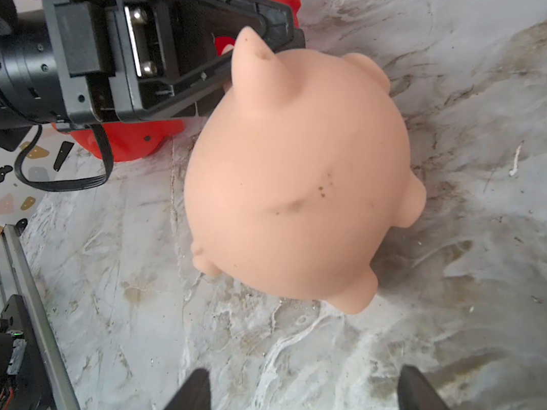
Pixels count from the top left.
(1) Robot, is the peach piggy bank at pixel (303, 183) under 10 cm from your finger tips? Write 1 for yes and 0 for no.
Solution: 1
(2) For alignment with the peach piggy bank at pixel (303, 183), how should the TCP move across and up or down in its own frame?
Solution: 0.1 cm left, then 3.6 cm up
